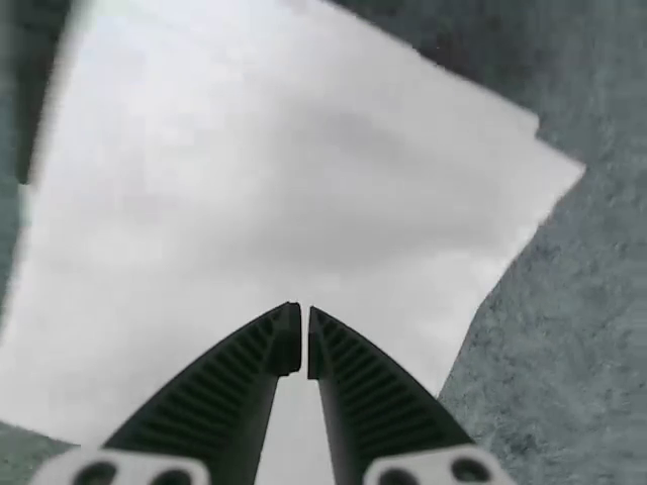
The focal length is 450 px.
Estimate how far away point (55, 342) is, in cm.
19.5
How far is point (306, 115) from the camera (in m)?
0.178
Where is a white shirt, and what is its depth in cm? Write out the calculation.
Pixel: (274, 193)
Endpoints: (29, 184), (492, 287)
Size in the image = √((492 - 29)² + (287 - 184)²) = 474 px
True size ≈ 19.6 cm
Distance from the camera = focal length × true size / size in the image = 450 × 19.6 / 474 = 18.6 cm
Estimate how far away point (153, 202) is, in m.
0.183
